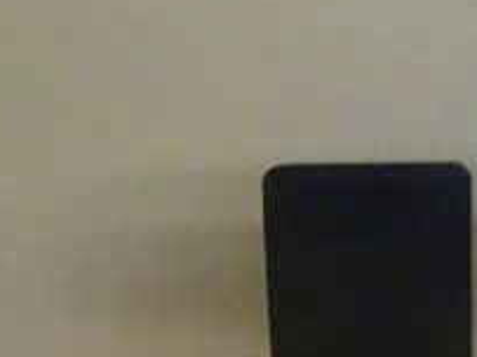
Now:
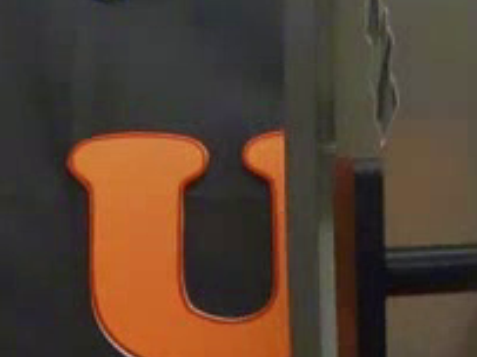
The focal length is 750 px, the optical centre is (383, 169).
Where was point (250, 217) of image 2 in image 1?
hidden
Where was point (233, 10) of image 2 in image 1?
out of view
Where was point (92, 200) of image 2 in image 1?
out of view
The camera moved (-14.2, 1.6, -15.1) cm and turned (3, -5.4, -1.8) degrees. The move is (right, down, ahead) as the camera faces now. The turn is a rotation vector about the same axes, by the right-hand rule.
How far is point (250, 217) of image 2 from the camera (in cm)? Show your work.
Match in image 1: hidden, so can't triangulate
Estimated depth: about 80.5 cm
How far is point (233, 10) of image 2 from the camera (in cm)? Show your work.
Match in image 1: out of view, so can't triangulate
Estimated depth: about 80.8 cm
